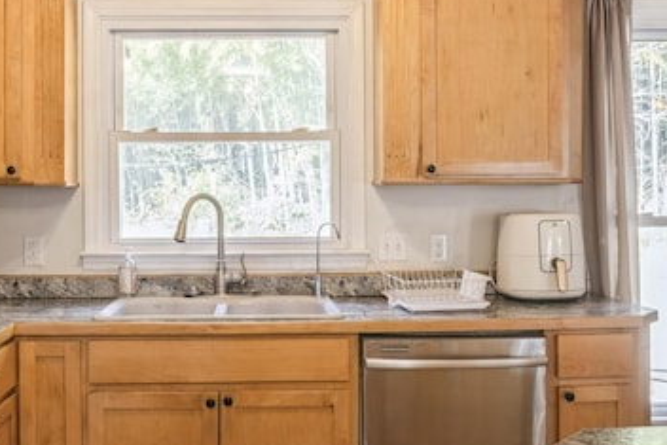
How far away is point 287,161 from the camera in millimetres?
2932

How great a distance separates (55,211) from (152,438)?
1.04 meters

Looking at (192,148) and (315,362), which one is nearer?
(315,362)

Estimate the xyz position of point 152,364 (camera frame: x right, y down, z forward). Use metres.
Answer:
(-0.57, 0.45, 2.24)

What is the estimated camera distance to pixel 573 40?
108 inches

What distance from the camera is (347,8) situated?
2.89m

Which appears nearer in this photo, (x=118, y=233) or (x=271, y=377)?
(x=271, y=377)

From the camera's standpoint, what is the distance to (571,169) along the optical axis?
2.76 meters

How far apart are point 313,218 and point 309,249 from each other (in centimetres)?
13

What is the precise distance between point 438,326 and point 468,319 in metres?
0.11

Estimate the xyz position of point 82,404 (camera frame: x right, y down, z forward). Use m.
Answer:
(-0.79, 0.57, 2.22)

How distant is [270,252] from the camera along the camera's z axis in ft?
9.46

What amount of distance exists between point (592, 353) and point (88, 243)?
6.07 ft

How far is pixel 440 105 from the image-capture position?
8.77 feet

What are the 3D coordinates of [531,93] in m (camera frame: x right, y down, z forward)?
(0.70, -0.46, 2.71)

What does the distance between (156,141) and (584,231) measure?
1742mm

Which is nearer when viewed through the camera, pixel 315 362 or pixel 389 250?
pixel 315 362

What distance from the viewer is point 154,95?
2.84 metres

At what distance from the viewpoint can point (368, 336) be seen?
7.68 feet

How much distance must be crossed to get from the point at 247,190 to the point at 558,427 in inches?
55.0

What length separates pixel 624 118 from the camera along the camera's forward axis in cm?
294
